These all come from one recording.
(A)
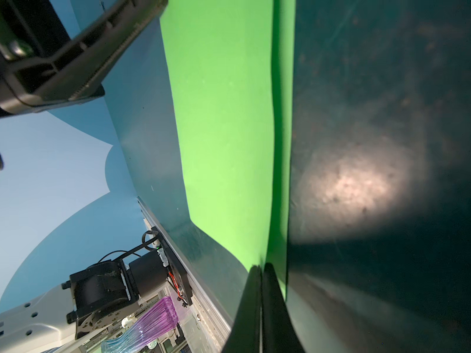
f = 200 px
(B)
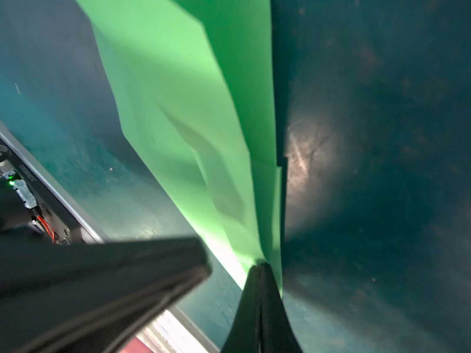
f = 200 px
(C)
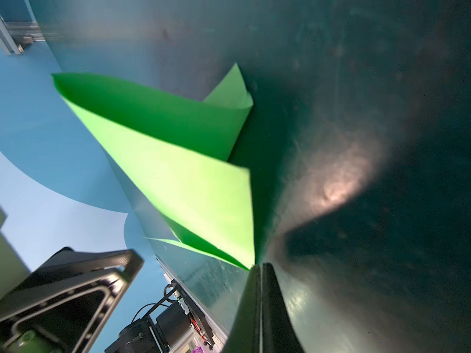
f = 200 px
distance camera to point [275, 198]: 79mm
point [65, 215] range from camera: 629mm
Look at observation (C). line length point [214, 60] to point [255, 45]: 22mm
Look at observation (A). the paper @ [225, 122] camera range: 90mm
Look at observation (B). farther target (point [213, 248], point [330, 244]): point [213, 248]
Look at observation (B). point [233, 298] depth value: 124mm
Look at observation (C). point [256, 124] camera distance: 70mm
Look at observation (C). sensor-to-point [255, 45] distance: 57mm
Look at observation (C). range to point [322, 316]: 88mm
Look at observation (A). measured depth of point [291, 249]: 85mm
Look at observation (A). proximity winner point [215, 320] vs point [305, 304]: point [305, 304]
